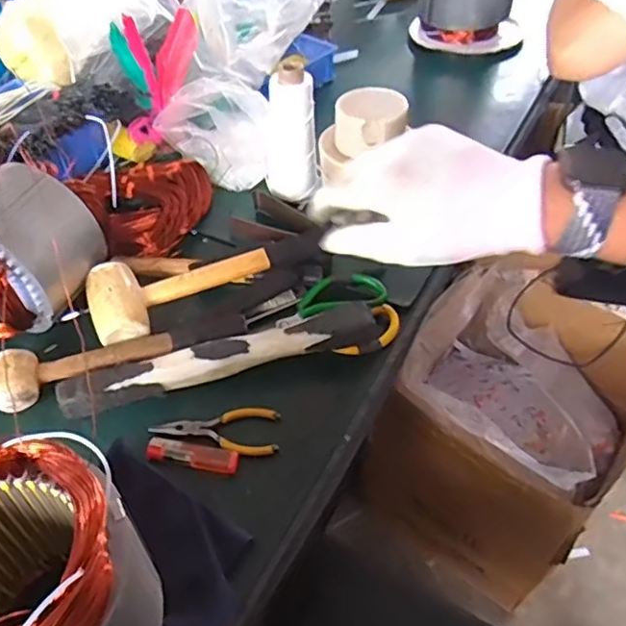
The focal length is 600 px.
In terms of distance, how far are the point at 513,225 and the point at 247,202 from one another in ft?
1.62

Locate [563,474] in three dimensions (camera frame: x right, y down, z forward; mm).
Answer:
(329, 216, 841)

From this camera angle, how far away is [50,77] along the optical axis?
36.35 inches

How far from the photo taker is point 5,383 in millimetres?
564

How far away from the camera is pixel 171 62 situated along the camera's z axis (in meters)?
0.82

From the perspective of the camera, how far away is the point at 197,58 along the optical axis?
92.3cm

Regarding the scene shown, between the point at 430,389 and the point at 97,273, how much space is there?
1.791 ft

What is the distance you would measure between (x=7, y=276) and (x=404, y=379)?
1.986ft

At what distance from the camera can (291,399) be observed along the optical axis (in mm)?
605

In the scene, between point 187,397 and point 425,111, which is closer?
point 187,397

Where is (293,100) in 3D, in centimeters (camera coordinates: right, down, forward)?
(-2.5, -25.5, 71.8)

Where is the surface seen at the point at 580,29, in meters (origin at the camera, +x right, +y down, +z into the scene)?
(0.346, -0.373, 0.834)

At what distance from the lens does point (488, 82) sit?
1139 millimetres

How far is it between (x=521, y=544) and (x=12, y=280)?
0.89 metres

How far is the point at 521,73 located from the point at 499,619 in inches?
39.47

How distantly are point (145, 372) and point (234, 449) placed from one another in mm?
118

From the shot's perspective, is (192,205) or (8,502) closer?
(8,502)

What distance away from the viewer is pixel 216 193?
2.750 ft

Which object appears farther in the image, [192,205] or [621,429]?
[621,429]

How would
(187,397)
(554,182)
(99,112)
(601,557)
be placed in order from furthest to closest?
(601,557) → (99,112) → (187,397) → (554,182)

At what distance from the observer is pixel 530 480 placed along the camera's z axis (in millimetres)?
871

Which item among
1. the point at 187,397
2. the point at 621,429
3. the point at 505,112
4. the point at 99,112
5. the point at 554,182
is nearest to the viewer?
the point at 554,182

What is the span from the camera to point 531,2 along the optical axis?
137.2 centimetres
